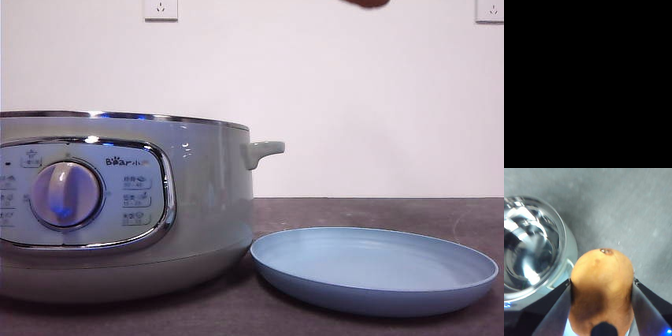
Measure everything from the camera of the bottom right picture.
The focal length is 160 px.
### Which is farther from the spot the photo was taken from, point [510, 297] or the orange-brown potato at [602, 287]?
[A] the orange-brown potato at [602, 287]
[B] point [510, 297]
B

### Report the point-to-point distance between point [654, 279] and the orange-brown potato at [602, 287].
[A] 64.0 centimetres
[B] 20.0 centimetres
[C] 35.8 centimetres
C

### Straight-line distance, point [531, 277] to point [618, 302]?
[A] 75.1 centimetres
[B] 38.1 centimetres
B

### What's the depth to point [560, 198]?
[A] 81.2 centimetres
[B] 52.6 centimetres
B

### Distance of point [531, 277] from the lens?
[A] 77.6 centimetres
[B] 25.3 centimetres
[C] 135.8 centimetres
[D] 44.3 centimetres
D

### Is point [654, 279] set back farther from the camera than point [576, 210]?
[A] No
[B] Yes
A

